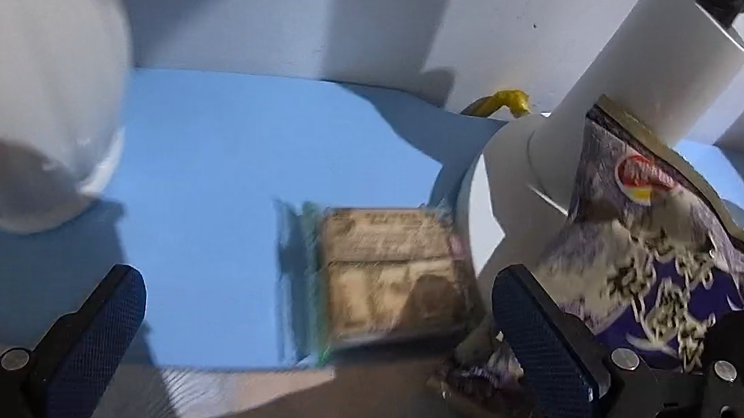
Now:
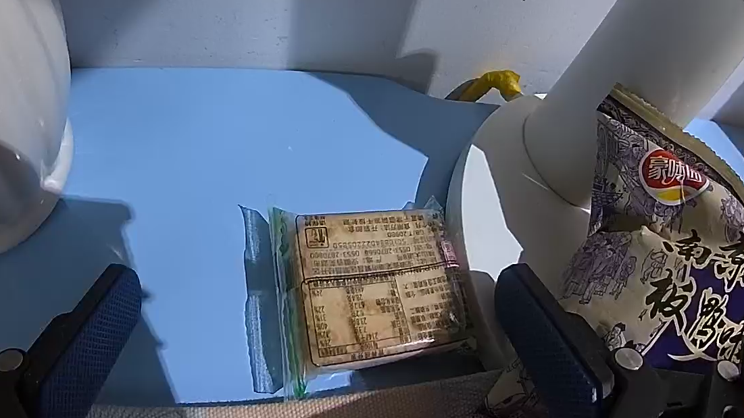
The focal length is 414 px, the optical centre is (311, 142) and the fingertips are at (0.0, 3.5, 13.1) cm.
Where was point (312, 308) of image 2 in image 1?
[336, 286]
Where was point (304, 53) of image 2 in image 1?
[335, 66]
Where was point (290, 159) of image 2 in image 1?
[319, 160]
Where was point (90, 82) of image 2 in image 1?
[142, 81]
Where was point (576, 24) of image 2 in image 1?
[582, 50]
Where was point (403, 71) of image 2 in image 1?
[423, 86]
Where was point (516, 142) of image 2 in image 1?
[521, 155]
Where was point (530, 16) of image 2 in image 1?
[540, 42]
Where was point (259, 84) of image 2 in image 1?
[293, 91]
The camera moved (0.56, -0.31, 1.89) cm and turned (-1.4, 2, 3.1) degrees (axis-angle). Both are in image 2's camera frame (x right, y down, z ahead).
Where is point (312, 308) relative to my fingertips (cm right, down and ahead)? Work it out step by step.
Match in image 1: (336, 286)
Lens distortion: small
Corrected for the turn = (336, 286) rotated by (1.4, -2, -3.1) degrees = (329, 273)
Disparity in y = 273 - 308 = -35 px
Pixels from centre = 273 - 142 = 131 px
Depth = (focal length · move down - pixels from centre · move ahead) / disparity = (414 · (-0.31) - 131 · 1.89) / (-35) = (-128.34 - 247.59) / (-35) = -375.93 / (-35) = 10.7 cm
Right of the camera ≈ 0.0 cm
Down from the camera ≈ 4.6 cm
Offset = (right, down, depth) - fingertips = (0.0, 4.6, 10.7) - (0.0, 3.5, 13.1) = (0.0, 1.1, -2.4) cm
Between the fingers? maybe
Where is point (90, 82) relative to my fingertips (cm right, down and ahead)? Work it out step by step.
Match in image 1: (142, 81)
Lens distortion: too large to triangulate
Depth ≈ 15.6 cm
Right of the camera ≈ -9.4 cm
Down from the camera ≈ -2.5 cm
Offset = (right, down, depth) - fingertips = (-9.4, -2.5, 15.6) - (0.0, 3.5, 13.1) = (-9.4, -6.0, 2.5) cm
Between the fingers? no
